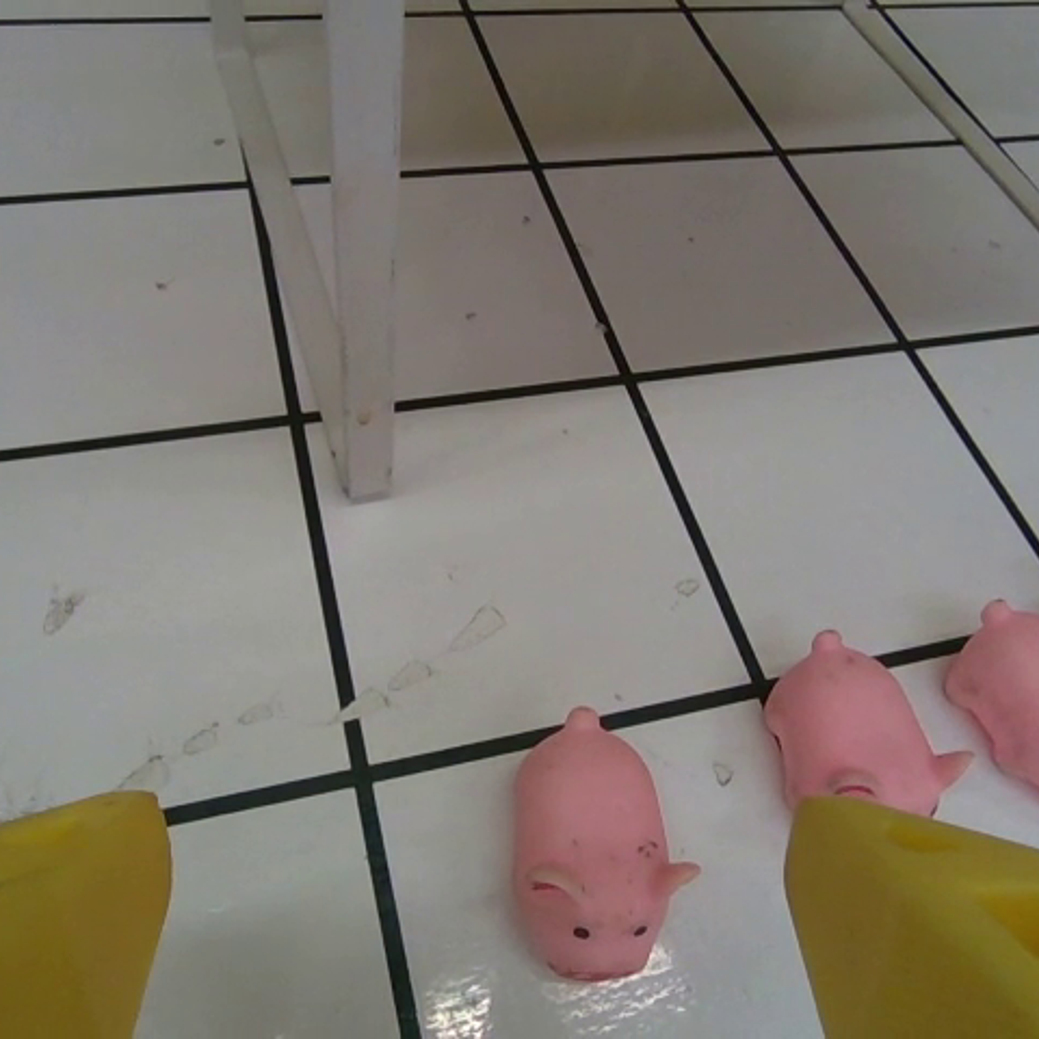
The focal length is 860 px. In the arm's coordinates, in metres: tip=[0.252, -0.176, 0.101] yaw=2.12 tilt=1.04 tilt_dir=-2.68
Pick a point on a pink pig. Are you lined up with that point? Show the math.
Pink pig: pixel (596, 882)
Going straight down, the gripper lands at: (409, 944)
Error right in the picture ≈ 0.032 m
Error up in the picture ≈ 0.008 m
Picture right, in the arm's axes = (cos(yaw), sin(yaw)) = (cos(2.12), sin(2.12)) = (-0.522, 0.853)
Picture up, in the arm's axes = (-sin(yaw), cos(yaw)) = (-0.853, -0.522)
Move = error right × picture right + error up × picture up = 0.032 × (-0.522, 0.853) + 0.008 × (-0.853, -0.522) = (-0.024, 0.023) m
Target = tip + move = (0.252, -0.176) + (-0.024, 0.023) = (0.228, -0.153) m
Length of the move = √((-0.024)² + 0.023²) = 0.033 m
Lined up (within 0.02 m)? 0.033 ≥ 0.02, so no
